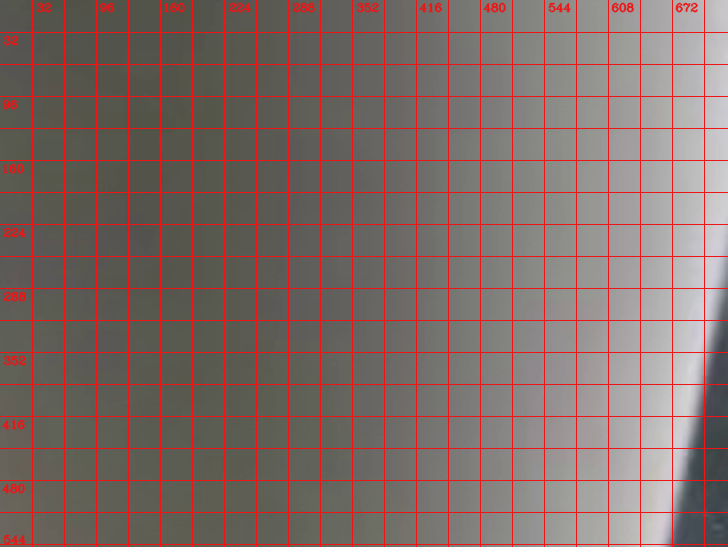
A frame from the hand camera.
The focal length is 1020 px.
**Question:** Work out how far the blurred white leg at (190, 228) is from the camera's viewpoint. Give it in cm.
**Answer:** 4.1

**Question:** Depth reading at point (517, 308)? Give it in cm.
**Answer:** 4.9

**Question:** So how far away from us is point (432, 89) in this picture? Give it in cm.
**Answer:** 4.3

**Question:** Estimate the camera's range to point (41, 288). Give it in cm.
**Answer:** 4.1

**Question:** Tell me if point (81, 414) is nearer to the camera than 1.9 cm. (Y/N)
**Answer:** N

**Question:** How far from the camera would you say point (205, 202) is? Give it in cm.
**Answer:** 4.1

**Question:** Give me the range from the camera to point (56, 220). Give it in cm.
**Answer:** 4.1

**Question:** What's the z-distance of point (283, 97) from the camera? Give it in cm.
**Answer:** 4.1

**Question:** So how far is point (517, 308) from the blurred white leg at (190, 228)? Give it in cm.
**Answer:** 1.7

